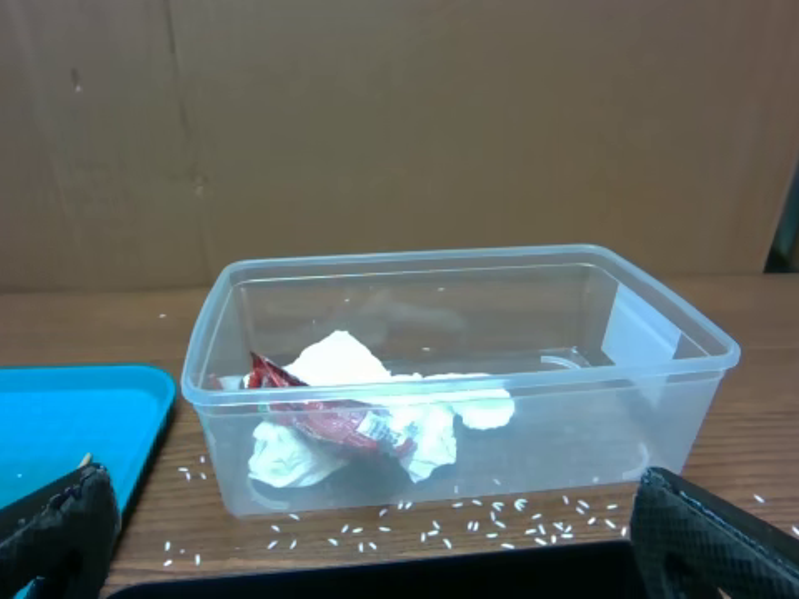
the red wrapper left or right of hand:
left
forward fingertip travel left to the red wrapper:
6.6 in
